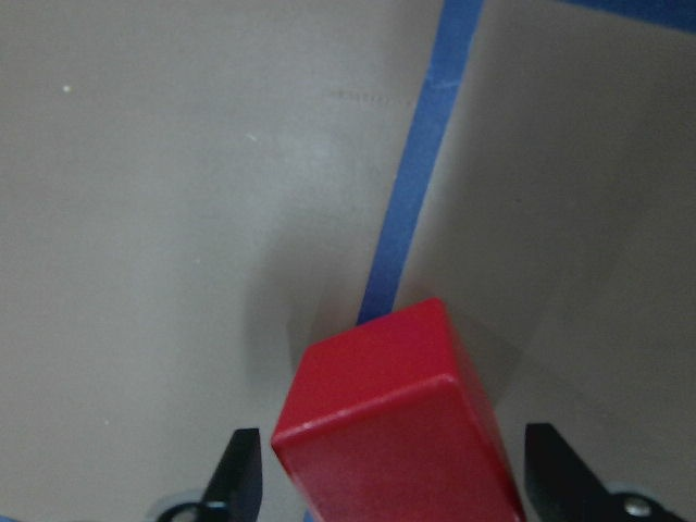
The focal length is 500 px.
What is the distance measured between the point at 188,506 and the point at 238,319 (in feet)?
0.224

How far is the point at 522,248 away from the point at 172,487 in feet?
0.506

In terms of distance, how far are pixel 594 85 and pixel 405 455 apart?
108 millimetres

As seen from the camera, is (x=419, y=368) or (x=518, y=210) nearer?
(x=419, y=368)

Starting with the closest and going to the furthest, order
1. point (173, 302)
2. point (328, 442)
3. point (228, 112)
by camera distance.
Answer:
point (328, 442) → point (228, 112) → point (173, 302)

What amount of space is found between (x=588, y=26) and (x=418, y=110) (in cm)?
4.8

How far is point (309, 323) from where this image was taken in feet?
0.540

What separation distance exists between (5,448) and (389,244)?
0.168 meters

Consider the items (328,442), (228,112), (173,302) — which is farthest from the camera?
(173,302)

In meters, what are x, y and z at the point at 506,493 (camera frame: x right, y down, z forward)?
(0.037, 0.054, 0.119)

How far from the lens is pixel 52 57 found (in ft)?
0.476

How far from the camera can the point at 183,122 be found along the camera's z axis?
0.148 meters

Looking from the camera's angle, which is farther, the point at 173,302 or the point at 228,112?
the point at 173,302

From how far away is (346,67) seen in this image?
0.139 meters

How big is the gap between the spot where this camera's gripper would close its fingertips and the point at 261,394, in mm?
47

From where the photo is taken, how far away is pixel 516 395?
0.545 feet

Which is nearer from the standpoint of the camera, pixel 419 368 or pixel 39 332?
pixel 419 368

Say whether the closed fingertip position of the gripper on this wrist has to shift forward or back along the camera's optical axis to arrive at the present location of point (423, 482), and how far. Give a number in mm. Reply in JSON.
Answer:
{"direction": "back", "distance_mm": 40}

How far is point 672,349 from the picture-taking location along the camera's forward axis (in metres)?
0.157

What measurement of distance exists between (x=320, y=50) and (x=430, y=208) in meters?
0.054

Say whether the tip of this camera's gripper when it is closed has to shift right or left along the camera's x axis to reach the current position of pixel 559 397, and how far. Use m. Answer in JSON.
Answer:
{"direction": "right", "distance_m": 0.056}

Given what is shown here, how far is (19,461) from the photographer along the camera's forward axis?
194mm

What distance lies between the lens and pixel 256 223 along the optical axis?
0.510ft

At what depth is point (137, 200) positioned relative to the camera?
156mm

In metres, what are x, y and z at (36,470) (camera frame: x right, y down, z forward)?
(-0.122, 0.080, 0.195)

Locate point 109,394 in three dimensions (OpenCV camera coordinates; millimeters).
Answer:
(-86, 47, 180)

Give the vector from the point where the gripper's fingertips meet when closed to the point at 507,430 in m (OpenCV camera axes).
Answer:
(0.041, -0.001, 0.011)
